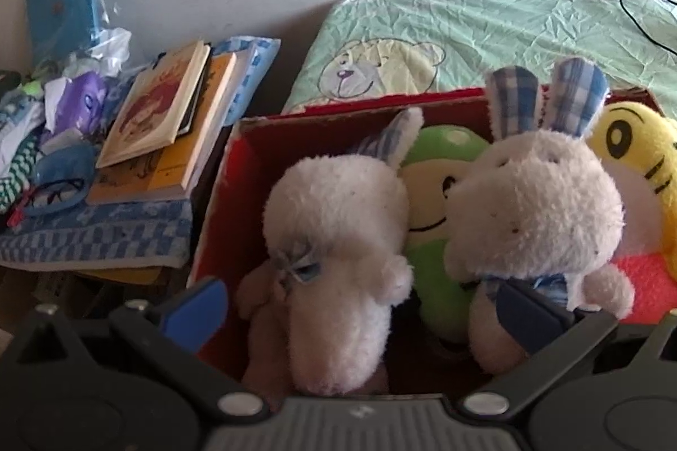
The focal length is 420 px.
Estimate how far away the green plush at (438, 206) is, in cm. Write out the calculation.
Real size ≈ 12.0 cm
Endpoints: (426, 326), (447, 125)
Apparent size = √((447 - 426)² + (326 - 125)²) = 202 px
Depth = focal length · real size / apparent size = 420 · 12.0 / 202 = 25.0 cm
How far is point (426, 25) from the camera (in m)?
0.539
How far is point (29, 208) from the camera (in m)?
0.492
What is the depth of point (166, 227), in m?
0.428
